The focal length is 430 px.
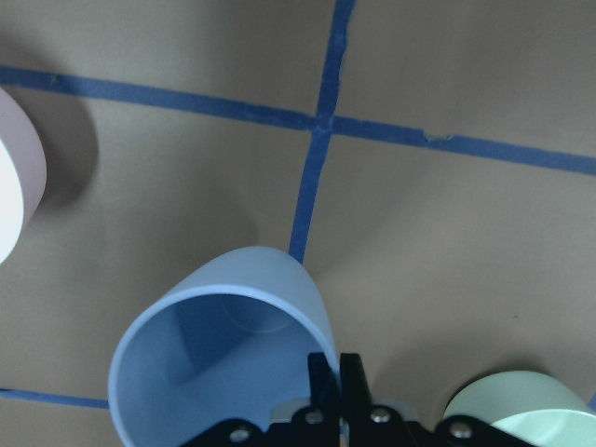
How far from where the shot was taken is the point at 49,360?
304 millimetres

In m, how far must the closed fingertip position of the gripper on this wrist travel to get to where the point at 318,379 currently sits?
0.024

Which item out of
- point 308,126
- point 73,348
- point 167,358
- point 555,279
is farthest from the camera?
point 73,348

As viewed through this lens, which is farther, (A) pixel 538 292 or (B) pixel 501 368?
(B) pixel 501 368

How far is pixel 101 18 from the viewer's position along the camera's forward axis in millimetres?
205

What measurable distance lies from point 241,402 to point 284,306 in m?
0.078

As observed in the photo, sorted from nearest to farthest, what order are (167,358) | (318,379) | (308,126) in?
(318,379) < (167,358) < (308,126)

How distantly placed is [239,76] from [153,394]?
15.2cm

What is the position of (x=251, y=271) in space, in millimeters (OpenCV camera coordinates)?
(-20, 19, 176)

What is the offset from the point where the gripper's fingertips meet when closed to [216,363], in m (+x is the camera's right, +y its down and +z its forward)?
(-0.056, 0.014, 0.063)

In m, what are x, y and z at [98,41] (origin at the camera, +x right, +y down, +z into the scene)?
(-0.099, -0.090, 0.210)

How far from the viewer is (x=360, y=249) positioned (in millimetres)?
262

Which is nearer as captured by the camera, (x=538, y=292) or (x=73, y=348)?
(x=538, y=292)

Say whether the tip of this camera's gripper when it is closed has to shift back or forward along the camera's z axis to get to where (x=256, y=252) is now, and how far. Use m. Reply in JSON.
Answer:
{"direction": "forward", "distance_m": 0.065}

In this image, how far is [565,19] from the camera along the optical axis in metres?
0.205

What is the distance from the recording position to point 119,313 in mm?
285

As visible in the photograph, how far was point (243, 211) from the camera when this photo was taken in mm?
251

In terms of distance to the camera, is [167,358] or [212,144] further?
[212,144]

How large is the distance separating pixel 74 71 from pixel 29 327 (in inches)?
7.02

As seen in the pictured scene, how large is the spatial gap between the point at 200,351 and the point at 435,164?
0.160m

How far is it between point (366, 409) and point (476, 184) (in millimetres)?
167

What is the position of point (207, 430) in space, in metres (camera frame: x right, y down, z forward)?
(-0.023, 0.051, 0.108)

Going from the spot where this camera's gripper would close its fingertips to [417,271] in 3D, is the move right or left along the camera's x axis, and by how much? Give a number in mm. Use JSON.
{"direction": "right", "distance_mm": 61}

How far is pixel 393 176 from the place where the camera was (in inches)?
9.48

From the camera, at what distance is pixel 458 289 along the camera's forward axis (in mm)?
275

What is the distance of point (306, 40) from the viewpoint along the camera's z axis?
0.210 meters

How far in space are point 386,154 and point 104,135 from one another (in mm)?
152
